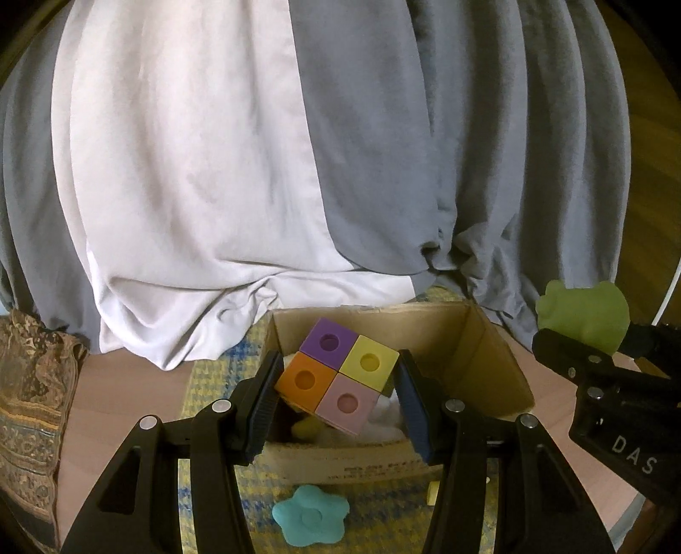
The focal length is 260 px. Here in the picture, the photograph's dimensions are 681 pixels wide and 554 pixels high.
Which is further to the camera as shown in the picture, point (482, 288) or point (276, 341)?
point (482, 288)

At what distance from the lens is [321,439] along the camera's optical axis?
9.00 inches

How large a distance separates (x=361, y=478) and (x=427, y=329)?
0.182m

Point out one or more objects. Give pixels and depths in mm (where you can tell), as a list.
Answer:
- green toy (583, 305)
- patterned cushion (30, 405)
- open cardboard box (494, 367): 230 mm

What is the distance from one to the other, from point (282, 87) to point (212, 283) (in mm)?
327

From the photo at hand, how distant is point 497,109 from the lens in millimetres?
256

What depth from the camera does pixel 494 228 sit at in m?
0.345

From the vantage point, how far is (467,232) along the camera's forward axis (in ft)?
1.313

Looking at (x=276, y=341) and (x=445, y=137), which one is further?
(x=445, y=137)

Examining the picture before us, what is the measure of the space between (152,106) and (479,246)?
530 millimetres

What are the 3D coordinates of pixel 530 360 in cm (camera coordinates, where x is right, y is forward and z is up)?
(35.8, 37.4, -13.1)

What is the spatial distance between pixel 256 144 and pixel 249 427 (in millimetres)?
327

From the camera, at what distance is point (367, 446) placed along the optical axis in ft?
0.501

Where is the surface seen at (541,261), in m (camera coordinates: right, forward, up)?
(0.401, 0.398, 0.054)

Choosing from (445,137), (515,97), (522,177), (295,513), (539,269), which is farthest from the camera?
(539,269)

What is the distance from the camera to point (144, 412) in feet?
0.985

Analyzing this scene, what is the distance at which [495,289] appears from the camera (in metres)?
0.458

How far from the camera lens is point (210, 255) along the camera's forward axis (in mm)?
383
